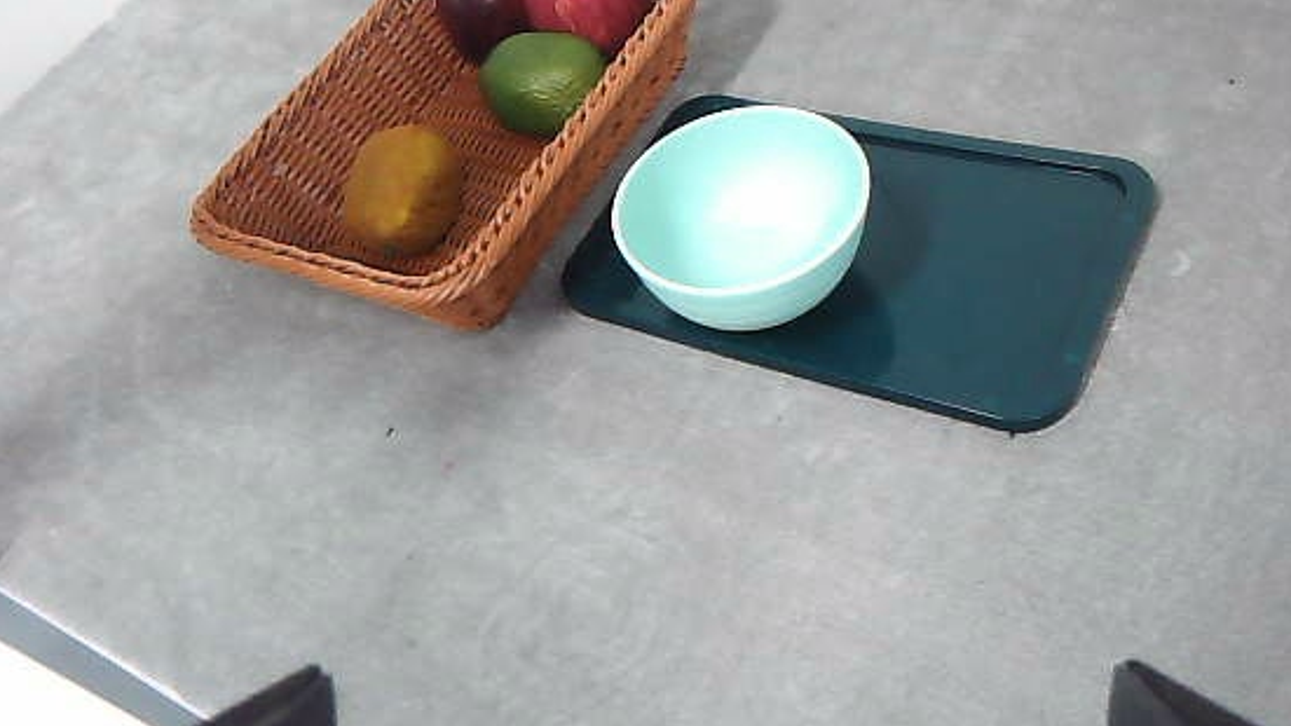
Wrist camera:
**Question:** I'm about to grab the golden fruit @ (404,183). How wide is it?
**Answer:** Approximately 6.0 centimeters.

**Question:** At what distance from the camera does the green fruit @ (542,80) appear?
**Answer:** Around 56.9 centimeters.

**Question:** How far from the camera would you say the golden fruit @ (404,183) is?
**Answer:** 54.2 centimeters or so.

